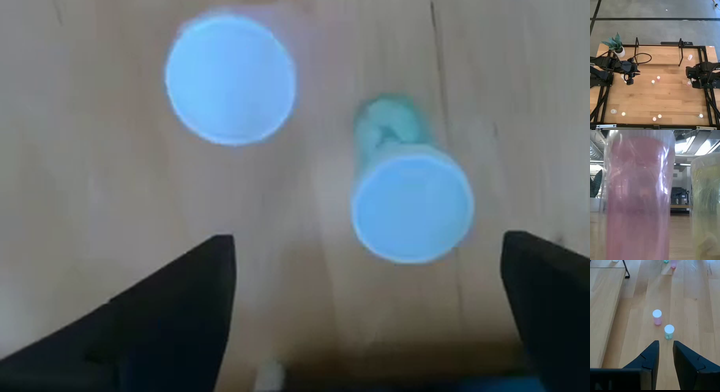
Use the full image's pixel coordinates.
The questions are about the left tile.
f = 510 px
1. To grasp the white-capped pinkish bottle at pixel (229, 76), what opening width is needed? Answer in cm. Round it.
about 3 centimetres
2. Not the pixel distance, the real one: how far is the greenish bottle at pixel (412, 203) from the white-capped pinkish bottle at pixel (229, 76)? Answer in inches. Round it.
about 2 inches
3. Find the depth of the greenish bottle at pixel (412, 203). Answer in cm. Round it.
about 11 centimetres
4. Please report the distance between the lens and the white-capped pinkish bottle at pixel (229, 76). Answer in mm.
about 100 millimetres
